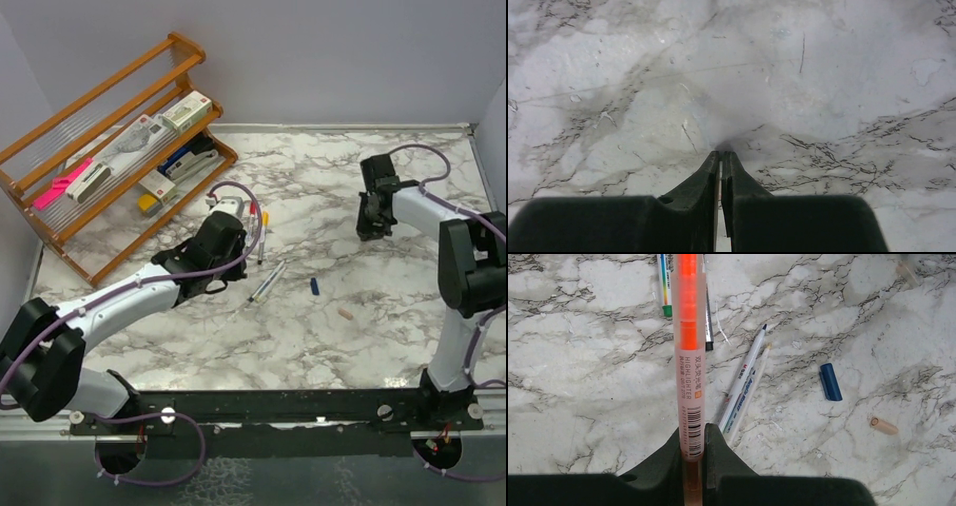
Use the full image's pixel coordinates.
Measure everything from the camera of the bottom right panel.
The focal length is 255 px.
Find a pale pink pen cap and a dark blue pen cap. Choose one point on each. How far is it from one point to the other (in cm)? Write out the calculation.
Pale pink pen cap: at (883, 426), depth ≈ 28.6 cm
Dark blue pen cap: at (830, 381), depth ≈ 26.4 cm
Offset in the image plane ≈ 8.7 cm
Depth offset = 28.6 - 26.4 = 2.2 cm
Distance = √(offset in the image plane² + depth offset²) = √(8.7² + 2.2²) = 9.0 cm
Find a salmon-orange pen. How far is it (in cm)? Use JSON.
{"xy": [688, 342], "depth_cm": 7.7}
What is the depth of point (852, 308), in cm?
27.5
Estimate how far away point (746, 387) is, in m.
0.241
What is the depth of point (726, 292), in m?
0.238
